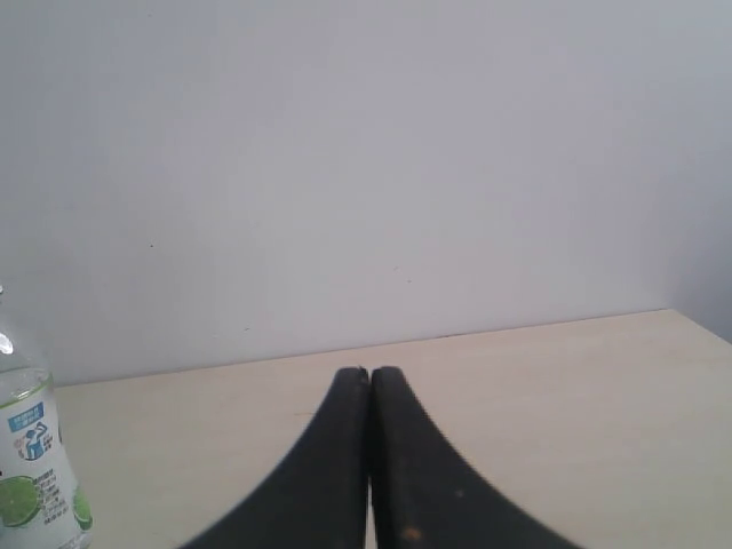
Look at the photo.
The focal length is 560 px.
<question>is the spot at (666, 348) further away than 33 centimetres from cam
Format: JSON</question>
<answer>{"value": true}</answer>
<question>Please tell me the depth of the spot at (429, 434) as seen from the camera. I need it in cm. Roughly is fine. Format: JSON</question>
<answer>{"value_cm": 8}</answer>
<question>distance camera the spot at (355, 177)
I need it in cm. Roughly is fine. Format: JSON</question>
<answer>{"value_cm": 63}</answer>
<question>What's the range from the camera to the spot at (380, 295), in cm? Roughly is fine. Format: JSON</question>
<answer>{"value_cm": 69}</answer>
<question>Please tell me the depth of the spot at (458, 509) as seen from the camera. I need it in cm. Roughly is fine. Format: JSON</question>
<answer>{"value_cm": 7}</answer>
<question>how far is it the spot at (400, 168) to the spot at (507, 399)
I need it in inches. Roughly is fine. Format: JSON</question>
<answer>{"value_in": 11}</answer>
